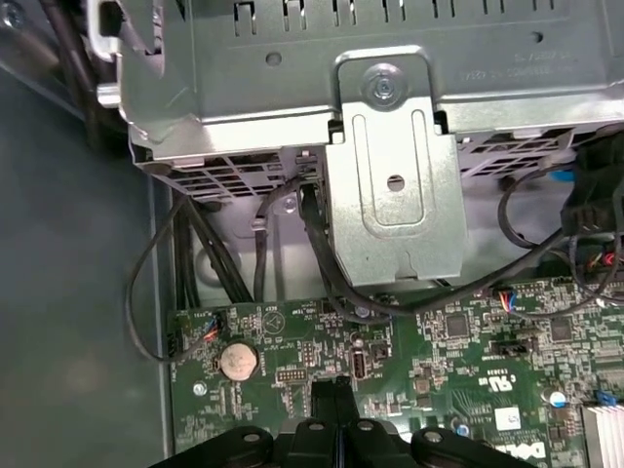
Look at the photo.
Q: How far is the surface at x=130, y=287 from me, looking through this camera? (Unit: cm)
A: The surface at x=130, y=287 sits about 18.0 centimetres away.
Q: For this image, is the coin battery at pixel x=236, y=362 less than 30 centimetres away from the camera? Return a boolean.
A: True
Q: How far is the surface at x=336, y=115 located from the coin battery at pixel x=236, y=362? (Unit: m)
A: Approximately 0.140 metres.
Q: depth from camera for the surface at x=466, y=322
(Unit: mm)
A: 217 millimetres or so.
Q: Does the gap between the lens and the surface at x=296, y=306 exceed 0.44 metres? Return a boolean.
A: False
